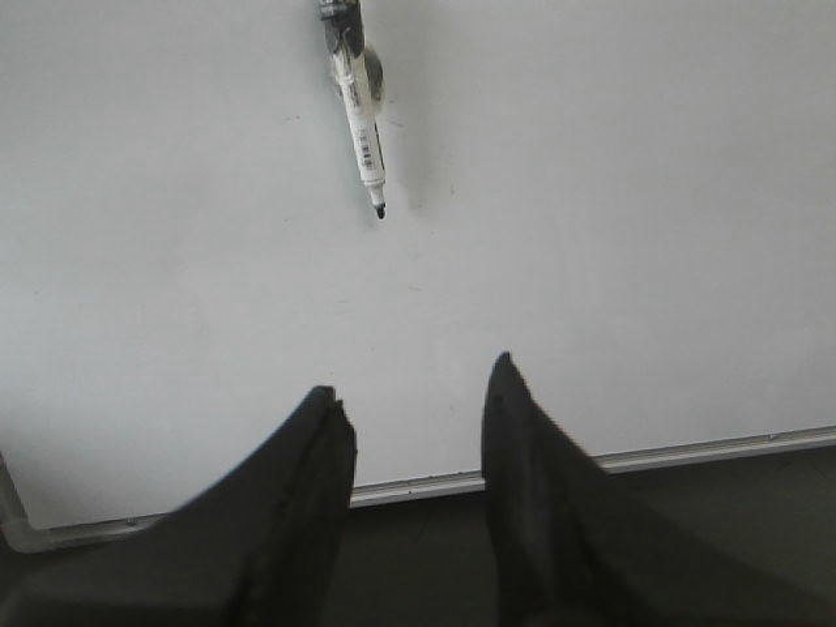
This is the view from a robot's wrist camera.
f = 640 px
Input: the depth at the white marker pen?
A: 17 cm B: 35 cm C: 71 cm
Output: B: 35 cm
